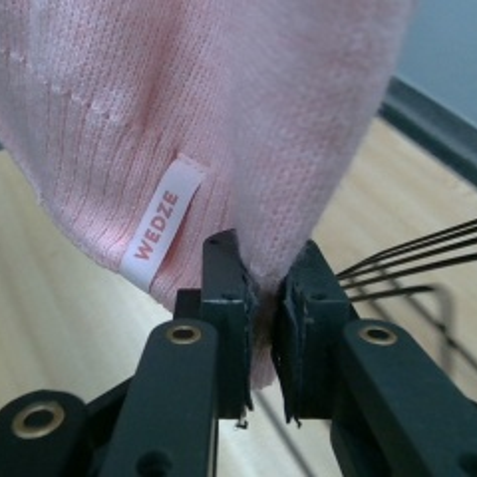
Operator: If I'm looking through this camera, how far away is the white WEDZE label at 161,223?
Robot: Its depth is about 13.8 cm.
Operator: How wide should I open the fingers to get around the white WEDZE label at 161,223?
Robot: That'd be about 1.2 cm.
